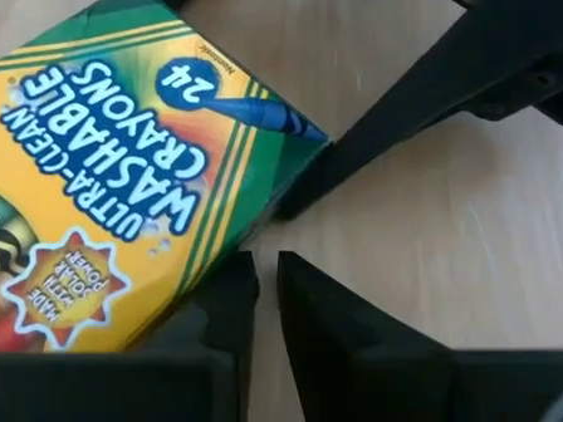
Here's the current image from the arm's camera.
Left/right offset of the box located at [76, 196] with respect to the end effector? left by 1.7 in
